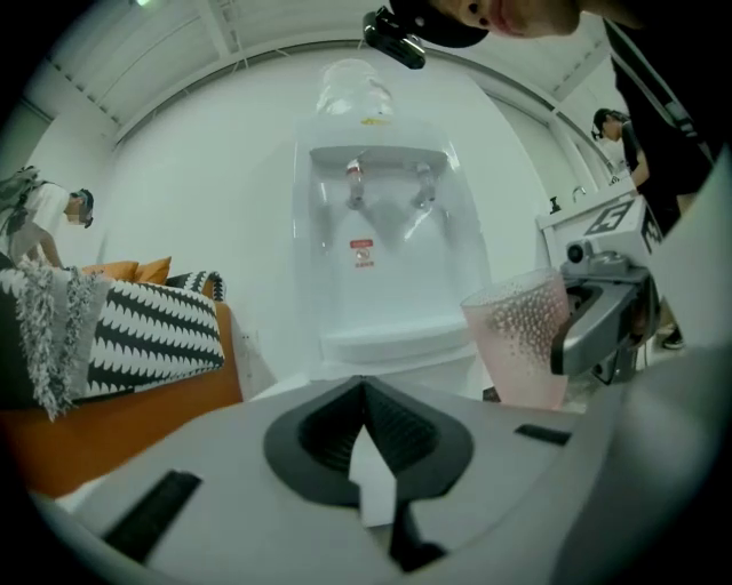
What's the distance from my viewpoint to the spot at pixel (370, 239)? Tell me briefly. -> 257 mm, roughly.
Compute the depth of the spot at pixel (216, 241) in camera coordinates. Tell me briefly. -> Approximately 539 mm.
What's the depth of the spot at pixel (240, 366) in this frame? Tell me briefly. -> Close to 514 mm.
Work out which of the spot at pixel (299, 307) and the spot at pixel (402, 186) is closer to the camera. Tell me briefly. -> The spot at pixel (299, 307), I think.
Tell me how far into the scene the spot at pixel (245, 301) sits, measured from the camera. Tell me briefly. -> The spot at pixel (245, 301) sits about 527 mm away.
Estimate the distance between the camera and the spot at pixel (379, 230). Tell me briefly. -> Looks like 260 mm.
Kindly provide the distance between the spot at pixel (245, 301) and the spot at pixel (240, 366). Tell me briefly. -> Roughly 241 mm.
